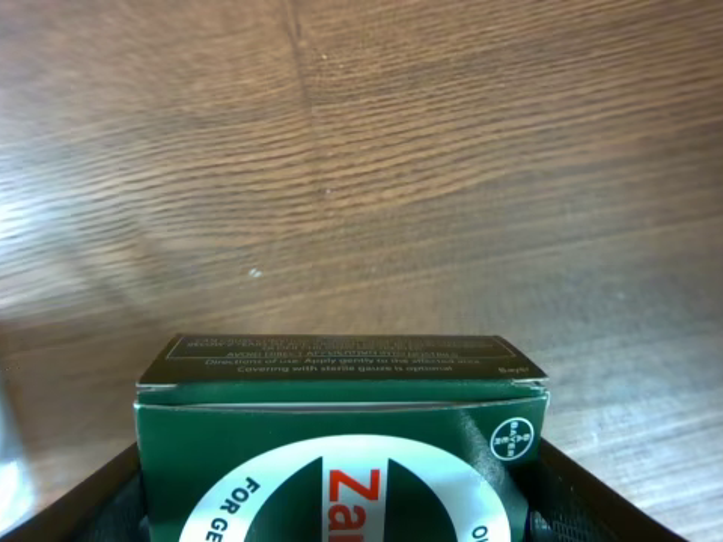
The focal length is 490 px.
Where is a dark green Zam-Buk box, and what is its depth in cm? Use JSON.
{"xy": [332, 438], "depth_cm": 7.2}
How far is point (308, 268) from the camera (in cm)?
20.0
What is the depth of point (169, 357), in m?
0.080
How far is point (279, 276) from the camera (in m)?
0.200
